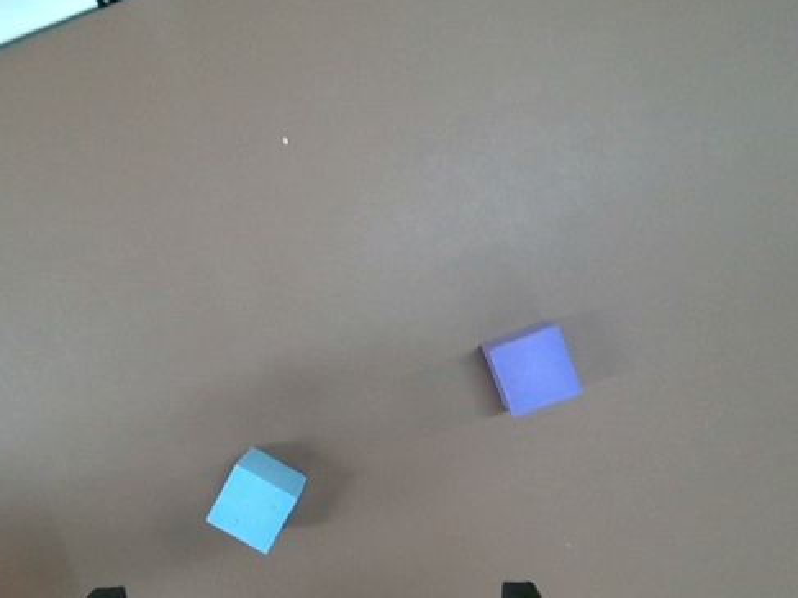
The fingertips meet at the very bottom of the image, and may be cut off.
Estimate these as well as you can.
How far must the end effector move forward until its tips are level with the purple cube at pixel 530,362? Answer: approximately 35.0 cm
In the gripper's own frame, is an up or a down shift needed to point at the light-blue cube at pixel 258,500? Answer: down
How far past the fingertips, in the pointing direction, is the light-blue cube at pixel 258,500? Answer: approximately 37.3 cm
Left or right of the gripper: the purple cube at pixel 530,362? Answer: right
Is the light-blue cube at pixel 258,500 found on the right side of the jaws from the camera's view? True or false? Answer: false
